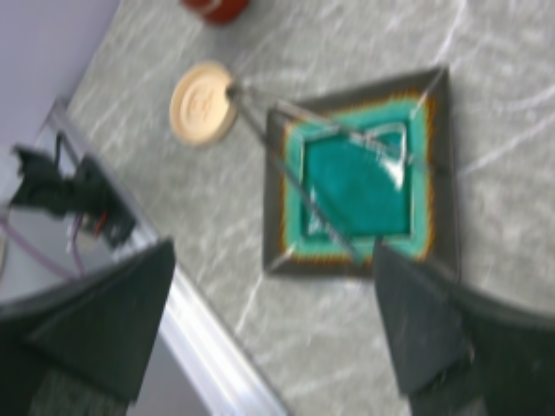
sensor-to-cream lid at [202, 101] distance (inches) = 20.1
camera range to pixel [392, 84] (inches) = 13.8
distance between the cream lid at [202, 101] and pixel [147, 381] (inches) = 16.5
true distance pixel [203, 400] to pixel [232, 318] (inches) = 4.6
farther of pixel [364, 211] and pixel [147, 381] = pixel [147, 381]
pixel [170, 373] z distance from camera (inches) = 19.1
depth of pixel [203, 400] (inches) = 17.8
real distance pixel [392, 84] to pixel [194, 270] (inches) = 13.6
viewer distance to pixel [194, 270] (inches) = 19.2
